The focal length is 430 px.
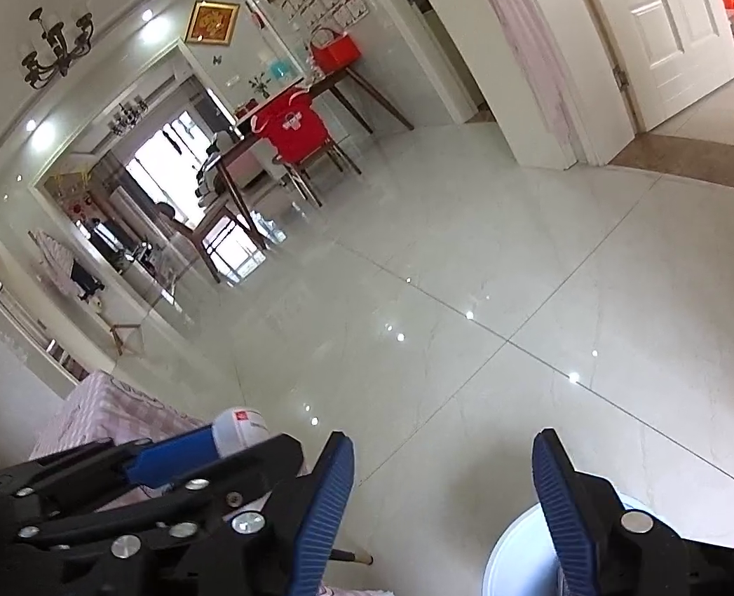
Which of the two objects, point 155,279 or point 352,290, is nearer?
point 352,290

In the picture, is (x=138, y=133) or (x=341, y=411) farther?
(x=138, y=133)

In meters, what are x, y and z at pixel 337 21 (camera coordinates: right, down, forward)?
(-0.300, -2.026, 2.724)

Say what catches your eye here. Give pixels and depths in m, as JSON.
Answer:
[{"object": "blue bin", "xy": [514, 590], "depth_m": 0.475}]

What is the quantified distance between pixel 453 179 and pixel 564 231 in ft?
2.782

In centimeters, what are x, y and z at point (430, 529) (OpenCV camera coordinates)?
(11.9, 48.5, 81.4)

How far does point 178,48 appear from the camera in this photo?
12.188 feet

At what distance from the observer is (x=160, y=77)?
431.5cm

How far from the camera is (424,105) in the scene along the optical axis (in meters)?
2.748

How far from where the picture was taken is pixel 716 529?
0.459m

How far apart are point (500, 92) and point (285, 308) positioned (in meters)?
1.333

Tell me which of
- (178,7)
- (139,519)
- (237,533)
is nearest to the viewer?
(237,533)

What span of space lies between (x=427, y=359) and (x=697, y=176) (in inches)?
41.33

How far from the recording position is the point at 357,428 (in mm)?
1172

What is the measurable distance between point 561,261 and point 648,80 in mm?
916

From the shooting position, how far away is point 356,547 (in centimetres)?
88.2

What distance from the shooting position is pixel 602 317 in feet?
3.052

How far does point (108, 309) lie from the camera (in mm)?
4042
